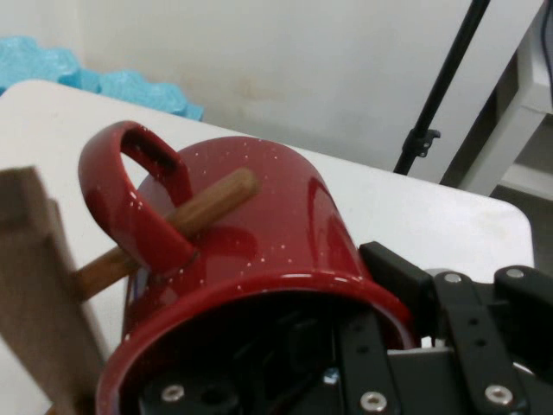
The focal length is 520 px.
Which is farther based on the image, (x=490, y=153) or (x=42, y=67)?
(x=490, y=153)

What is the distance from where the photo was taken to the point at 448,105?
0.983 metres

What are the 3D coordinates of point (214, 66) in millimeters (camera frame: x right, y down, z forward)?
(-125, -282, 1050)

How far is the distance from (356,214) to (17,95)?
39.5 cm

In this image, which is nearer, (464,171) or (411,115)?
(411,115)

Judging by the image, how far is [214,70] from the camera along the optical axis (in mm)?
1057

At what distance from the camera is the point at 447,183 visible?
1386mm

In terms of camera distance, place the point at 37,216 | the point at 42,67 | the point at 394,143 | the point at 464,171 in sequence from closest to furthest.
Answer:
the point at 37,216 → the point at 42,67 → the point at 394,143 → the point at 464,171

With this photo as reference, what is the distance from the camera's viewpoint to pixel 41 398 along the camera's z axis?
39.3 centimetres

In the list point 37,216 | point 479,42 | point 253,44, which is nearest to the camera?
point 37,216

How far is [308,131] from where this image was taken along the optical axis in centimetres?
114.1

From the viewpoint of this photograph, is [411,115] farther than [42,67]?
Yes

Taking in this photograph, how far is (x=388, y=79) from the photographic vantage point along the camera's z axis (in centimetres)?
100.1

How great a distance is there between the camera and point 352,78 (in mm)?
1014

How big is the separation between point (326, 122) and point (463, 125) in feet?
0.898

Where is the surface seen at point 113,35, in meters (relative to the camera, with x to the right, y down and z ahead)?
(-0.321, -0.338, 1.036)

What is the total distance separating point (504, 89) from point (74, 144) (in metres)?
1.038

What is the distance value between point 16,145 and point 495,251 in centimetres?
50.2

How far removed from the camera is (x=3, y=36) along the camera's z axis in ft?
2.687

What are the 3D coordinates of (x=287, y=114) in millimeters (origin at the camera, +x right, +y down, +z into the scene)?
(22, -197, 1112)

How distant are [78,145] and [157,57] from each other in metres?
0.557

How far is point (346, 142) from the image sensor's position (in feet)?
3.754

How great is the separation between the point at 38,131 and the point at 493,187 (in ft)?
2.908
